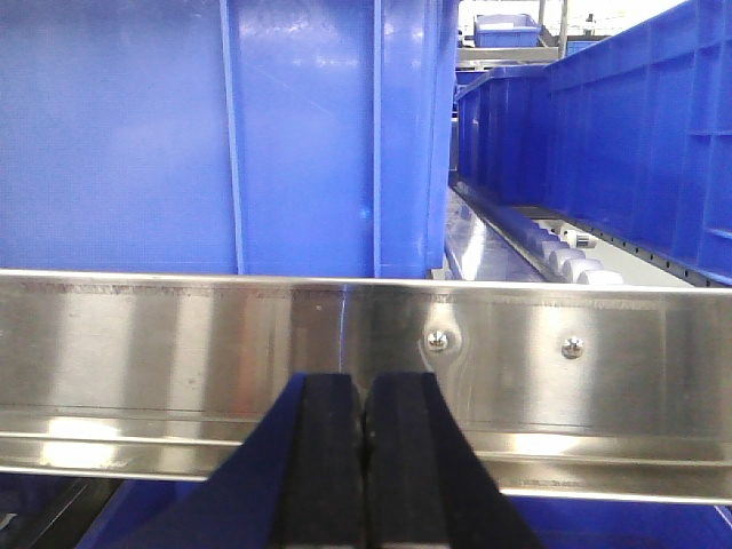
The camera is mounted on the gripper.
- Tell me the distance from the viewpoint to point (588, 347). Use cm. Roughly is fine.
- The scene depth at point (588, 347) is 24 centimeters.
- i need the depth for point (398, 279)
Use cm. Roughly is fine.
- The camera sees point (398, 279) at a depth of 25 centimeters.
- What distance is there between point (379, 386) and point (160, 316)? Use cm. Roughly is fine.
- The distance of point (379, 386) from point (160, 316) is about 18 centimeters.
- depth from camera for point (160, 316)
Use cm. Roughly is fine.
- The z-distance from the camera to point (160, 316) is 26 centimeters.
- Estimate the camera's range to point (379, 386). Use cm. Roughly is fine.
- The z-distance from the camera to point (379, 386) is 10 centimeters.
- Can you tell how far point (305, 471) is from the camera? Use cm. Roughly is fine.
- From the viewpoint of this photo, point (305, 471) is 8 centimeters away.
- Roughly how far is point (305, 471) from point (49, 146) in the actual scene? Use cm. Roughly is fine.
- Point (49, 146) lies at a distance from point (305, 471) of about 25 centimeters.
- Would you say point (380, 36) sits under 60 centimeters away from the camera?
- Yes
